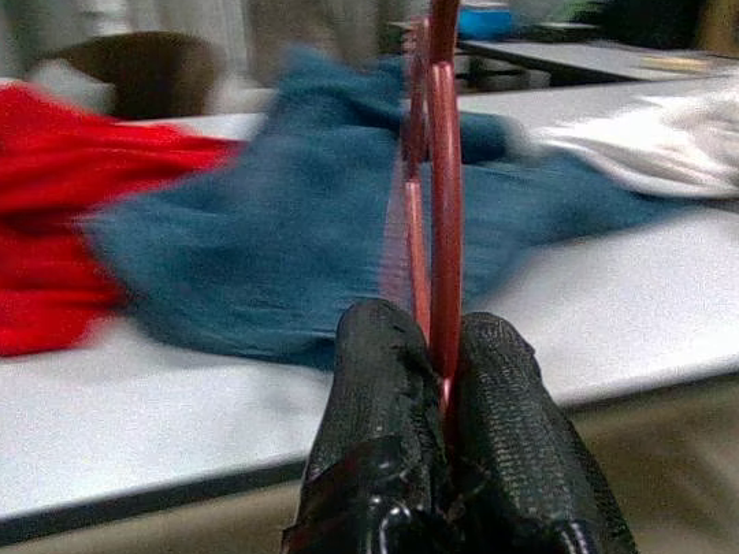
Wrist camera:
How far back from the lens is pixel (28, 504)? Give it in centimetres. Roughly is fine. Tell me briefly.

Seen from the camera, pixel (28, 504) lies at a depth of 20 cm.

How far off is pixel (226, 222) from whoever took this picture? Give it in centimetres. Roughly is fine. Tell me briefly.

The distance between the lens and pixel (226, 222) is 29 cm.

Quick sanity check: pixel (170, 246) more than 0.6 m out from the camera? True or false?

False.

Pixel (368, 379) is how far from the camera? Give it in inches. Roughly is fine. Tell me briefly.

Pixel (368, 379) has a depth from the camera of 3 in.

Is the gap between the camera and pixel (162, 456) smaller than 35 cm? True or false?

True.

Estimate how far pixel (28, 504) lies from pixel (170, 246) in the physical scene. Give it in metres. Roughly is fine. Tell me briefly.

The real-world distance between pixel (170, 246) and pixel (28, 504) is approximately 0.12 m.

